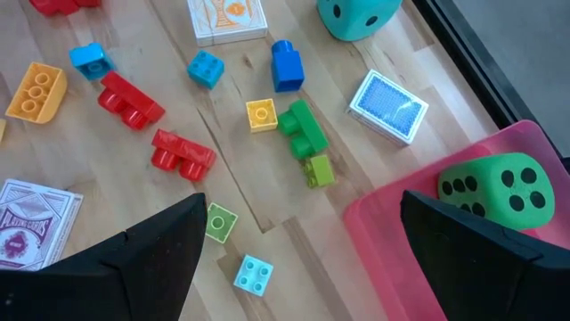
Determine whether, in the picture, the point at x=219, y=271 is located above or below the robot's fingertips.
below
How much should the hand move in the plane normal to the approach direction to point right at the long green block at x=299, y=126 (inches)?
0.3 in to the right and 1.1 in down
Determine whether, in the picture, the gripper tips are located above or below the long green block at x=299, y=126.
below
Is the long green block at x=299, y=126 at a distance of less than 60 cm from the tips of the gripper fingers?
yes
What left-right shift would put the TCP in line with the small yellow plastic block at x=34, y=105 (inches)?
11.0 in to the left
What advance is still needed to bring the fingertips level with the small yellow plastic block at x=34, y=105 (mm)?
approx. 213 mm
